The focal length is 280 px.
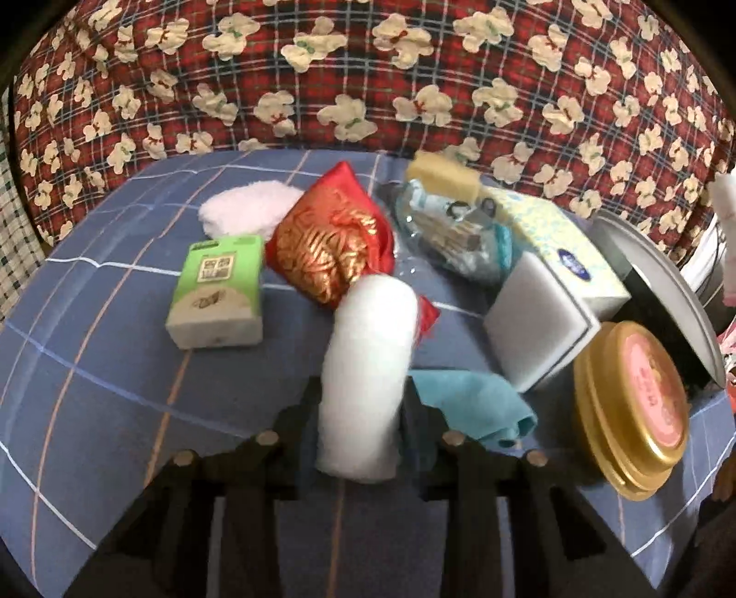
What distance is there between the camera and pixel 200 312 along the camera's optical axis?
0.121 metres

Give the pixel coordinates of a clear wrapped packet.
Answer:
(449, 230)

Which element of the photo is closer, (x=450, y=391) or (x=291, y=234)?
(x=450, y=391)

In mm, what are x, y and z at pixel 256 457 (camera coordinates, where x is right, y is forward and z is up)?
(-29, 68, -40)

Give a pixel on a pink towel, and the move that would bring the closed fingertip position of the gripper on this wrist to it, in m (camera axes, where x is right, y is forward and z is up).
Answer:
(249,212), offset (-0.074, 0.040, 0.104)

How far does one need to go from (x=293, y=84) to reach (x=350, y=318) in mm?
335

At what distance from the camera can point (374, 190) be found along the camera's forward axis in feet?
0.879

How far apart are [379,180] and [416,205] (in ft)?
0.409

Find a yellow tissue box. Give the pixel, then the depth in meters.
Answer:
(561, 249), 0.153 meters

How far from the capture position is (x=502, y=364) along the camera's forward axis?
0.147 meters

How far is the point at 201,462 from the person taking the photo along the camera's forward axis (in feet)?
0.220

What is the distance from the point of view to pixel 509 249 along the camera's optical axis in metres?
0.154

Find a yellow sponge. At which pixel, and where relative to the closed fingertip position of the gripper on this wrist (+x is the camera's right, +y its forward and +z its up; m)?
(444, 177), offset (0.070, 0.074, 0.147)

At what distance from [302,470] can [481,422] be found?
81 millimetres

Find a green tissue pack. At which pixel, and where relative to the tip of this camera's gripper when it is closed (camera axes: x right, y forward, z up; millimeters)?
(216, 292), offset (-72, -2, 46)

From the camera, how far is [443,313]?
173 millimetres

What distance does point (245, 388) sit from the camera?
0.127 meters

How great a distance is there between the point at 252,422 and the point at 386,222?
0.123m

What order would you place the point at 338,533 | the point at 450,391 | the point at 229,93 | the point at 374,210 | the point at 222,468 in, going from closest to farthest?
1. the point at 222,468
2. the point at 338,533
3. the point at 450,391
4. the point at 374,210
5. the point at 229,93

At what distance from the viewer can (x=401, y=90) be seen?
0.864 feet

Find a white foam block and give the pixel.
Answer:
(536, 322)

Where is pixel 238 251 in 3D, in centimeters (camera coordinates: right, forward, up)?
(-7.1, 15.1, 3.7)

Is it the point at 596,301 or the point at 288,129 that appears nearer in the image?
the point at 596,301
